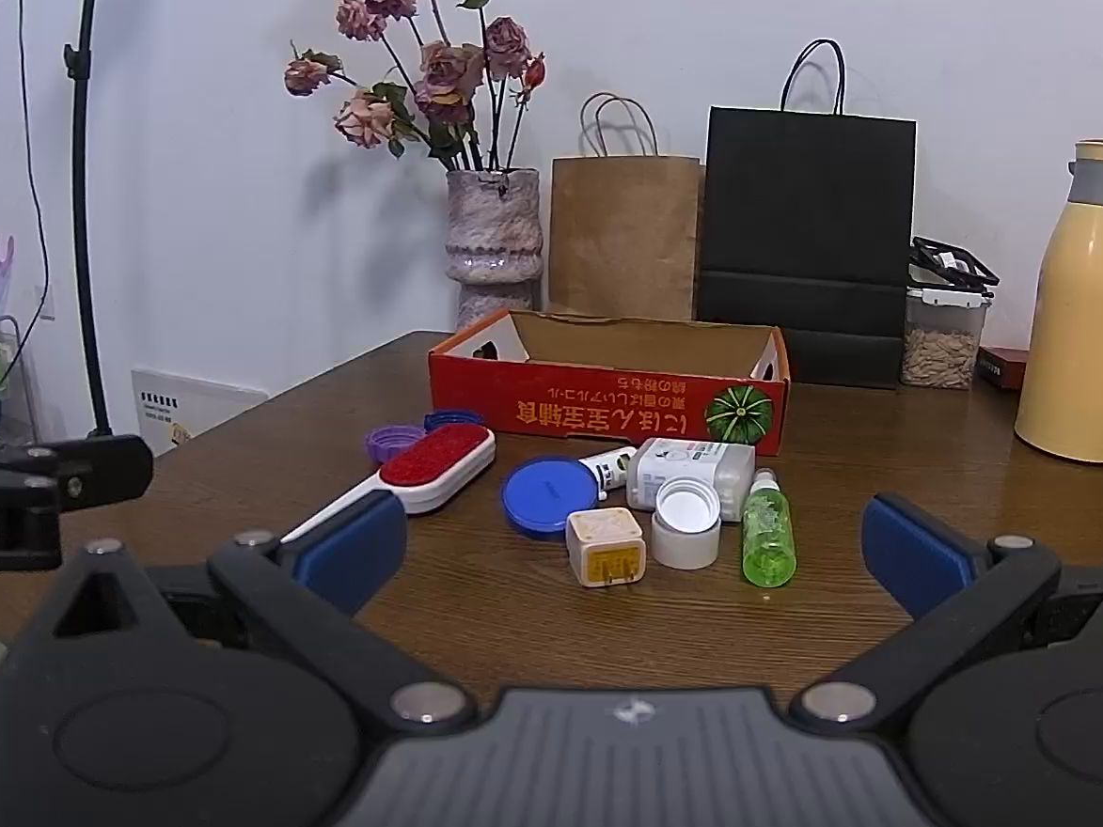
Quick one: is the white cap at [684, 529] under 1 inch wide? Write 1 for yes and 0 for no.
0
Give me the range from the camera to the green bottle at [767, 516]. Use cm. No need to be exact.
Estimated at 43 centimeters.
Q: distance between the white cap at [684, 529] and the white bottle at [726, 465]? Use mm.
That's roughly 75 millimeters.
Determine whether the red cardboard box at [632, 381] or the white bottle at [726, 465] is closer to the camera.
That would be the white bottle.
